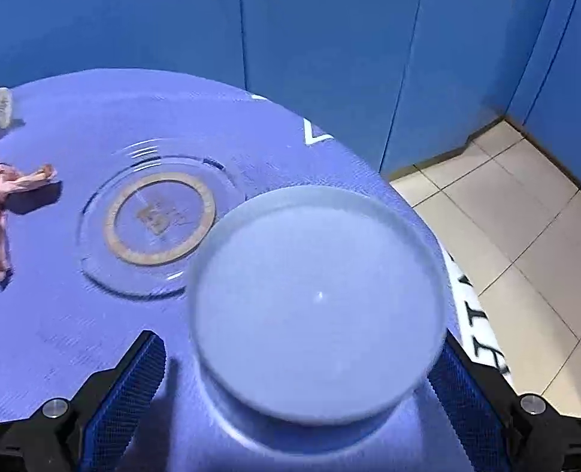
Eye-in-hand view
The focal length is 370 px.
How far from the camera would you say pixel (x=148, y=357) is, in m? 0.101
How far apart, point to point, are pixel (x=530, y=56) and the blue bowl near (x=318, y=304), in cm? 136.0
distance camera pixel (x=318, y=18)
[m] 0.483
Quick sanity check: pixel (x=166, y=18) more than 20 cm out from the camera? Yes
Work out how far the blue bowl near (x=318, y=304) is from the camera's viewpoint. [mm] 93
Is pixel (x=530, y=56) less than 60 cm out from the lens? No
